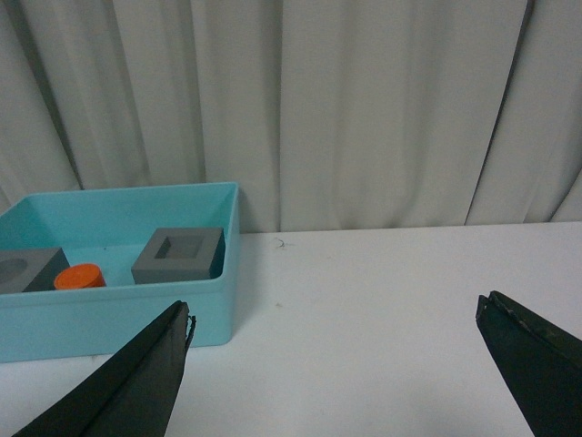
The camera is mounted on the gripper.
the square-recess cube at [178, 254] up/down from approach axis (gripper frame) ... Down: 19.4 centimeters
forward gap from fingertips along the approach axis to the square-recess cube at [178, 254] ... 30.0 centimeters
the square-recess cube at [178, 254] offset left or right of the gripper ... Left: 15.2 centimeters
